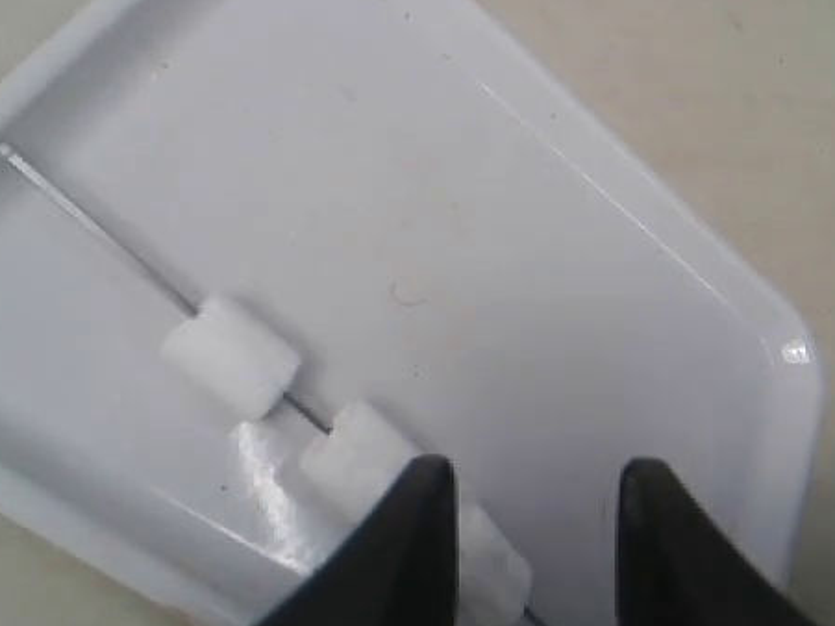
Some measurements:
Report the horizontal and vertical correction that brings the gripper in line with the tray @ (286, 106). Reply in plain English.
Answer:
Adjust 6.8 centimetres to the left and 2.9 centimetres up.
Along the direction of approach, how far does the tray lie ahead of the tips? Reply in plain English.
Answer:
14.5 centimetres in the pointing direction.
